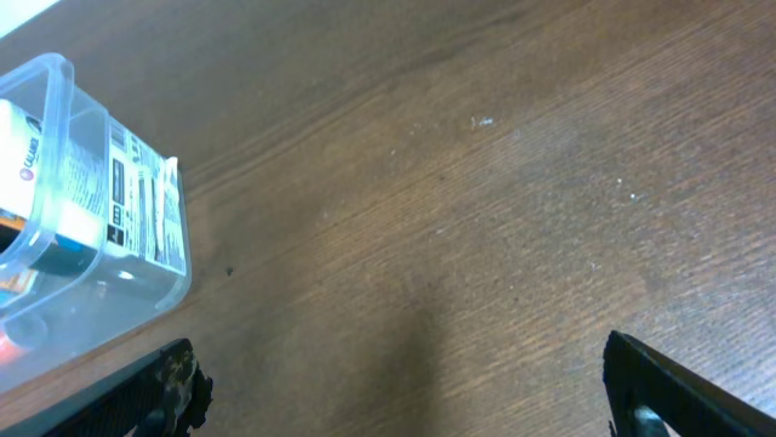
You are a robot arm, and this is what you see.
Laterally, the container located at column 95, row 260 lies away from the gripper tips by 0.136 m left.
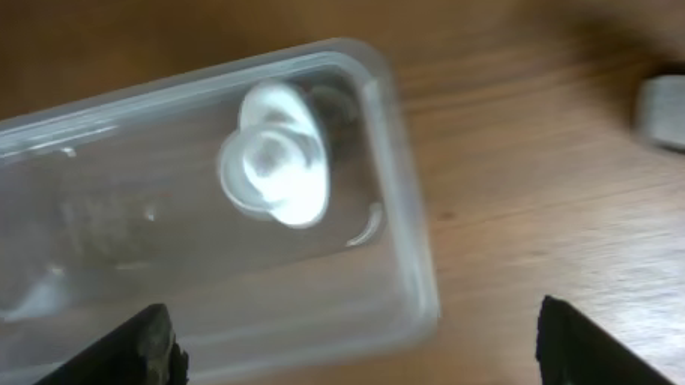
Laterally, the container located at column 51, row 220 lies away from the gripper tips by 0.189 m left.
